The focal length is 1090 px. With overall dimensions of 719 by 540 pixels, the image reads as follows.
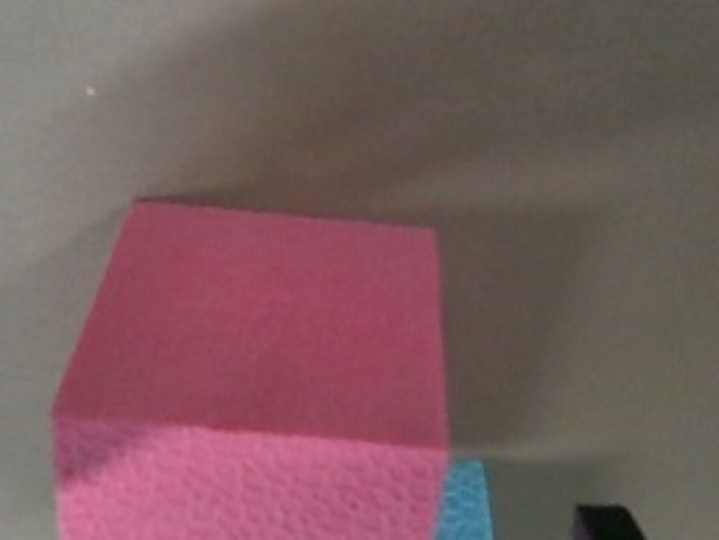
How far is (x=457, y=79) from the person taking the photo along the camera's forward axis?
19.4 cm

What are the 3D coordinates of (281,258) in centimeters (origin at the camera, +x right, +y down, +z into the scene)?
(-1.4, -0.2, 19.9)

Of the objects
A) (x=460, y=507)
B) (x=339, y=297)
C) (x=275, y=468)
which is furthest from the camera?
(x=460, y=507)

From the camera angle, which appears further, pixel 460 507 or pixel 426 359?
pixel 460 507

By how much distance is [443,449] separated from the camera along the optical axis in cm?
16.6

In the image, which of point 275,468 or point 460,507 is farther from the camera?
point 460,507

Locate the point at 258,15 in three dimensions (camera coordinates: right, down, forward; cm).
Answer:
(-1.8, -4.5, 18.7)

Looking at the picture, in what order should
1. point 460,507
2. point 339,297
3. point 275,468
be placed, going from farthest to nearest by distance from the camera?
point 460,507 → point 339,297 → point 275,468

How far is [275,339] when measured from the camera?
0.18m

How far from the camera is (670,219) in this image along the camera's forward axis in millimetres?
213

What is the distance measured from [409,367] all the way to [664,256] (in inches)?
2.66

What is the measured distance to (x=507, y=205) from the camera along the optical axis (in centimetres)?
21.0

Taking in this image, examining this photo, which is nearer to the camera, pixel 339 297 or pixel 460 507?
pixel 339 297

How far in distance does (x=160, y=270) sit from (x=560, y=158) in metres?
0.08

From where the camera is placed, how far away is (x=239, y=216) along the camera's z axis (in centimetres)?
20.8

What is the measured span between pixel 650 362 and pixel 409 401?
81 mm

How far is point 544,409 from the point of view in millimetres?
241

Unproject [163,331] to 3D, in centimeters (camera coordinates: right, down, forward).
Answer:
(-3.2, 1.0, 17.9)

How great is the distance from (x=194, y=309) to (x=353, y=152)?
4.3 cm

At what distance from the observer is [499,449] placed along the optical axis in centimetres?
24.8

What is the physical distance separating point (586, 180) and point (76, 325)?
10.8cm

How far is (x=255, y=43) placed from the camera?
7.47 inches

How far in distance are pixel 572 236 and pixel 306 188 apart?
0.05 meters
